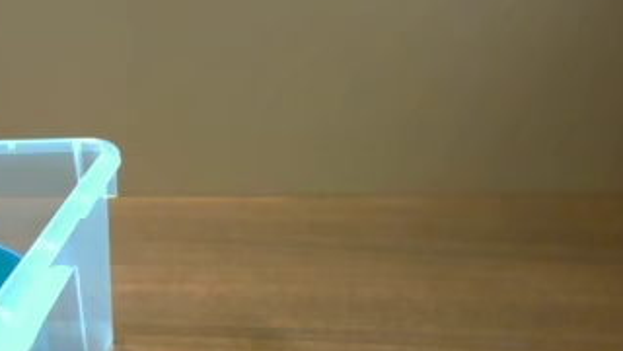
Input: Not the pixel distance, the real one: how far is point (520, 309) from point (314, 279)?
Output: 15.0 cm.
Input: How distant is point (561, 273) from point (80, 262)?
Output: 36.7 cm.
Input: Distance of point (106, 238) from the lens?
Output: 37.2 cm.
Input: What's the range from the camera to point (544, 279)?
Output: 50.1 cm.
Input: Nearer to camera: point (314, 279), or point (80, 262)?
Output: Point (80, 262).
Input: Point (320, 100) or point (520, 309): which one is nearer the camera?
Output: Point (520, 309).
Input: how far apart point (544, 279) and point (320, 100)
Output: 24.8 cm.
